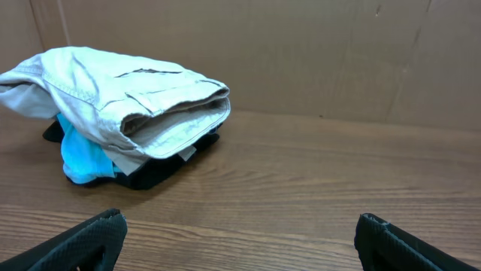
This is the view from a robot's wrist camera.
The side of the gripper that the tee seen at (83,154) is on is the left.
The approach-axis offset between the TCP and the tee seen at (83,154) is 8 inches.
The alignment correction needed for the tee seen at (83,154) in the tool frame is 9 inches to the left and 4 inches down.
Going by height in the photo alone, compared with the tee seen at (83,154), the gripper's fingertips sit lower.
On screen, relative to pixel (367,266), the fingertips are higher.
